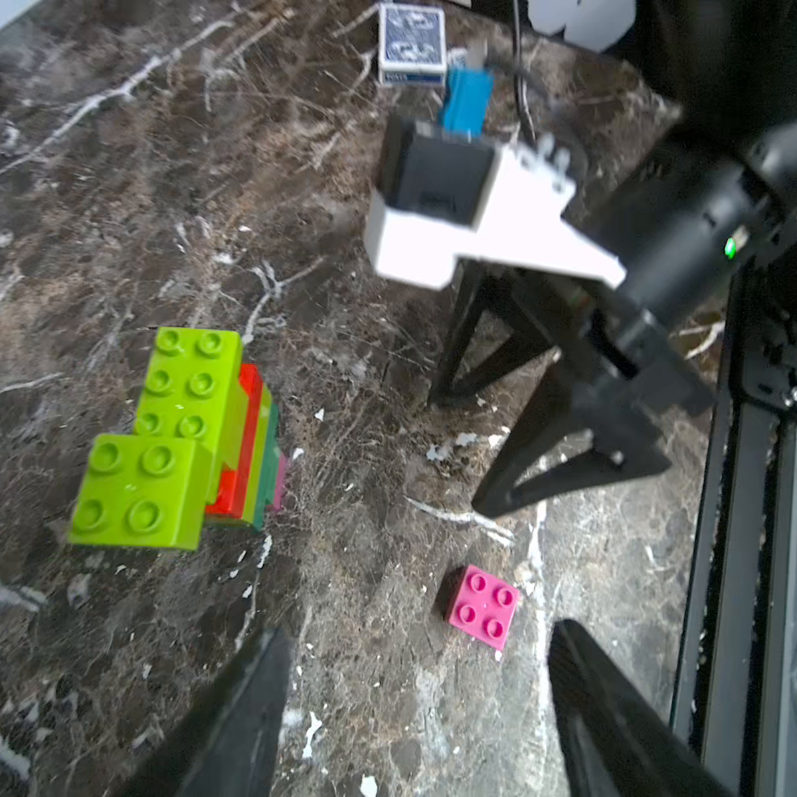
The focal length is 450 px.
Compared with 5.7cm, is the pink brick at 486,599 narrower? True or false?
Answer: true
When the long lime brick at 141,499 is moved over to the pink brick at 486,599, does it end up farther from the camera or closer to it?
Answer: farther
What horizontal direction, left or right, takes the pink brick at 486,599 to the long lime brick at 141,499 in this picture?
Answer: left
